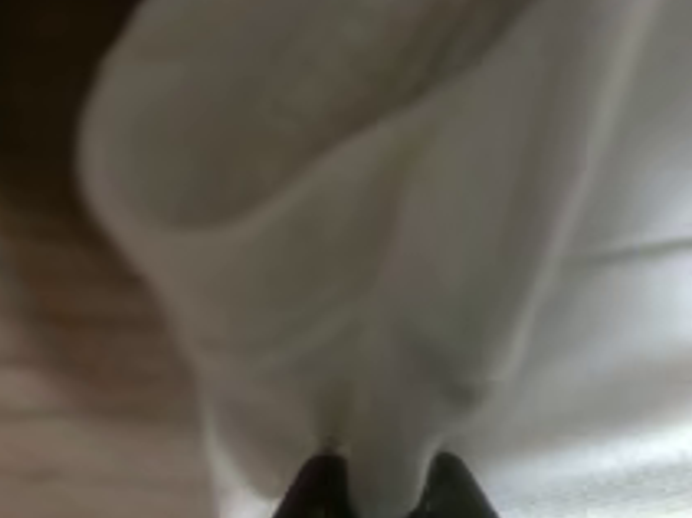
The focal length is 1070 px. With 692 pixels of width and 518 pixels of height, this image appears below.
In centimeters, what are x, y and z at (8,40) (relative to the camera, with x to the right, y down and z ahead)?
(-2.8, -1.8, 8.8)

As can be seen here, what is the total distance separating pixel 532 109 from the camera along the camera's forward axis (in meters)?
0.087

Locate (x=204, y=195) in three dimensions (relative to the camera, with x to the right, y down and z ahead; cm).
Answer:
(-1.2, -0.6, 9.3)

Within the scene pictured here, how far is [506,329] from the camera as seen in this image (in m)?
0.097

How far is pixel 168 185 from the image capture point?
93mm

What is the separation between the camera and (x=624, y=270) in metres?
0.096

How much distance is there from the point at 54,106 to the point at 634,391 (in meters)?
0.059

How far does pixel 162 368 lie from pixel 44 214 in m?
0.019

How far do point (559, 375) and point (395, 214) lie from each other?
0.076 feet

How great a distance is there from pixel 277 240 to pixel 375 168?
11 millimetres

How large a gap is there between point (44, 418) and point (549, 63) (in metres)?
0.060

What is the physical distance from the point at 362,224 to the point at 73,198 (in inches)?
1.01

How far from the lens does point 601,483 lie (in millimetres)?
107

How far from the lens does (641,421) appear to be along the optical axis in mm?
103

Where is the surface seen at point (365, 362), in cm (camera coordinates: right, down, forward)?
(0.2, 0.9, 9.9)

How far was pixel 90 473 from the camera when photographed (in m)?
0.111

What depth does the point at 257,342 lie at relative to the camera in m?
0.099

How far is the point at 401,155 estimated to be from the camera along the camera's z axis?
9.0 cm
